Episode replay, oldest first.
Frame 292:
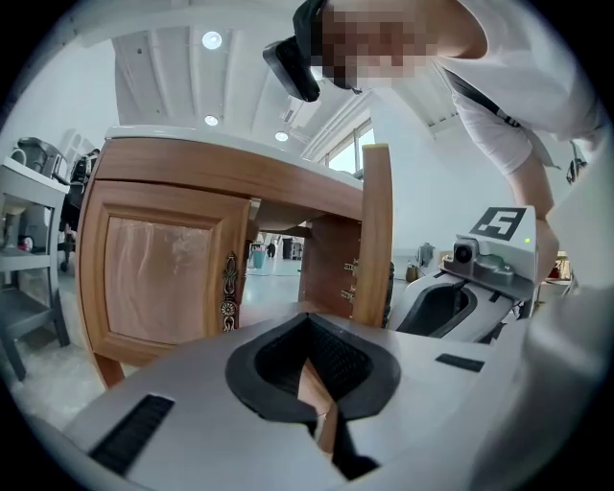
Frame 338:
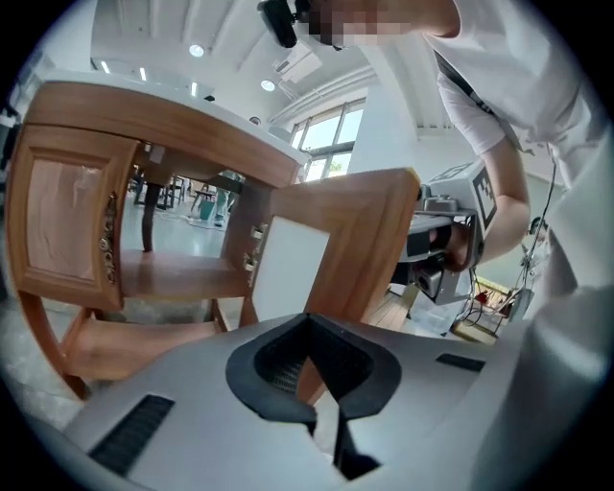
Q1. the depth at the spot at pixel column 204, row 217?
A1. 2.04 m

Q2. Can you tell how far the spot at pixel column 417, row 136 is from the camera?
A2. 1.98 m

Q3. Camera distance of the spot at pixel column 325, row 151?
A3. 4.13 m

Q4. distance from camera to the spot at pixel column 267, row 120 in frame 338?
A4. 5.38 m

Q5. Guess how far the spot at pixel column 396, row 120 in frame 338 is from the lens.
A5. 2.32 m

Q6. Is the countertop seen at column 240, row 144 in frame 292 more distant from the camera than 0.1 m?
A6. yes

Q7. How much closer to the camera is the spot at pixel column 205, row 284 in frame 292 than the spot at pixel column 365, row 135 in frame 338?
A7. 2.72 m

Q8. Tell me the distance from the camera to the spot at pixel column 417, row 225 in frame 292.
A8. 2.31 m

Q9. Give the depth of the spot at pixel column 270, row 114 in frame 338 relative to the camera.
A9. 5.26 m

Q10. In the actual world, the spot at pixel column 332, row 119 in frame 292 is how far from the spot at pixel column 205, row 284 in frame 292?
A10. 6.27 m

